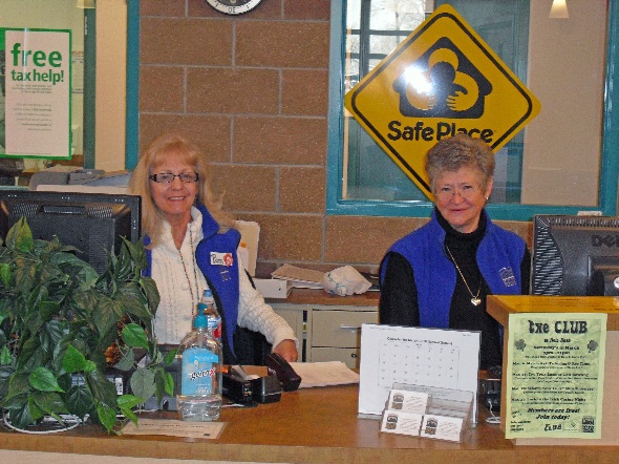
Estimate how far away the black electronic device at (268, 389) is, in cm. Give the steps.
Edge pixels: (252, 389), (282, 389)
Physical size ≈ 7.3 cm
Size in pixels = 282 - 252 = 30 px
Focal length ≈ 900 px
Distance from the camera = focal length · physical size / size in pixels = 900 · 7.3 / 30 = 219.0 cm
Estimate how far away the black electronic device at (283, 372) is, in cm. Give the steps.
Edge pixels: (269, 354), (297, 389)
Physical size ≈ 11.8 cm
Size in pixels = √((297 - 269)² + (389 - 354)²) = 45 px
Distance from the camera = focal length · physical size / size in pixels = 900 · 11.8 / 45 = 236.0 cm
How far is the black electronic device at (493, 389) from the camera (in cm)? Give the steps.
Edge pixels: (494, 366), (493, 412)
Physical size ≈ 10.9 cm
Size in pixels = √((494 - 493)² + (412 - 366)²) = 46 px
Distance from the camera = focal length · physical size / size in pixels = 900 · 10.9 / 46 = 213.3 cm
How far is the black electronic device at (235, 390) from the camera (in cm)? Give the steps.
Edge pixels: (237, 375), (237, 403)
Physical size ≈ 6.9 cm
Size in pixels = 403 - 375 = 28 px
Distance from the camera = focal length · physical size / size in pixels = 900 · 6.9 / 28 = 221.8 cm
